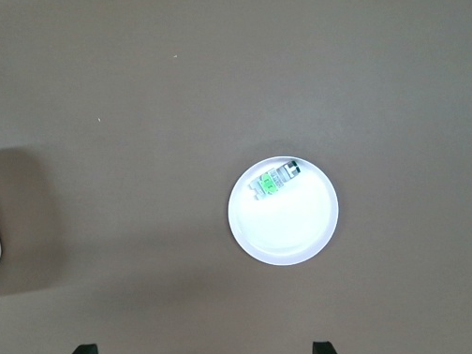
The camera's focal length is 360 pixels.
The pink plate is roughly 7.3 in across.
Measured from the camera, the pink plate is 24.8 in away.
